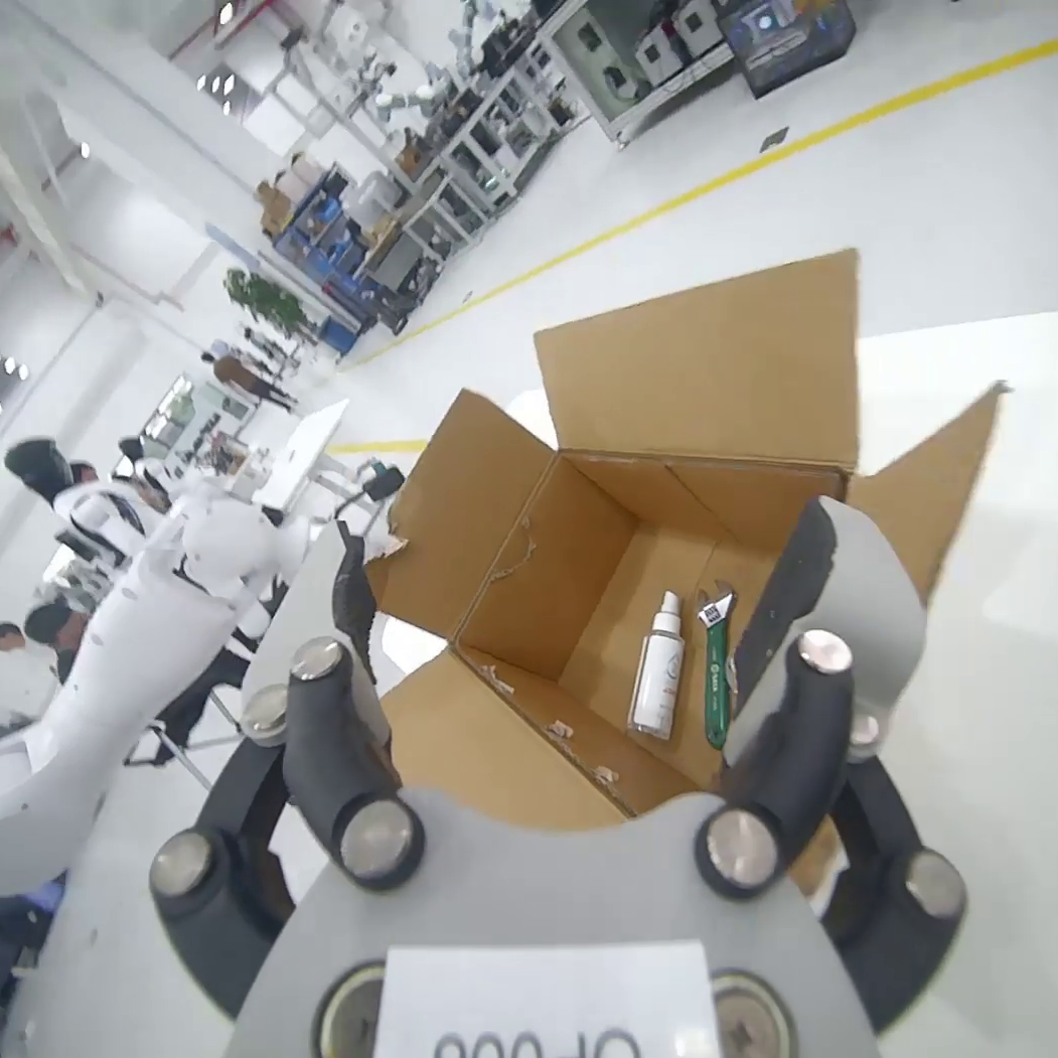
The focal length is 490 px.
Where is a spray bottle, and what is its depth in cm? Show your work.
Location: (659, 665)
Endpoints: (648, 734), (675, 593)
Size in the image = sqrt((675 - 648)**2 + (734 - 593)**2) = 144 px
Physical size ~ 13.8 cm
Depth = focal length * physical size / size in the image = 490 * 13.8 / 144 = 47.0 cm
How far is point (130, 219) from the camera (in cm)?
517.8
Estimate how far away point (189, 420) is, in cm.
600.9
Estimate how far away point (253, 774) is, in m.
0.075
